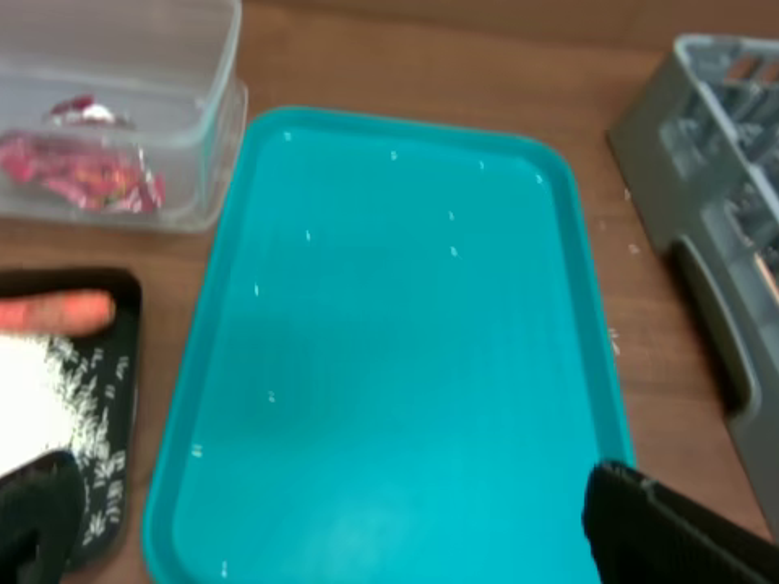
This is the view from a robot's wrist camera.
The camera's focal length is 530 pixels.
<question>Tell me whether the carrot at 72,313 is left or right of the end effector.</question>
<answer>left</answer>
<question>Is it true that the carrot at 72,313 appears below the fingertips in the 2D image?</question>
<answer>No</answer>
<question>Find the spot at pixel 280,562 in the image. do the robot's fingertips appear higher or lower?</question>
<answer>Higher</answer>
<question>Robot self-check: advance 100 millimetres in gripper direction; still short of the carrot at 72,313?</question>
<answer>Yes</answer>
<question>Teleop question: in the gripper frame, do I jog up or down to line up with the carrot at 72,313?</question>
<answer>Down</answer>
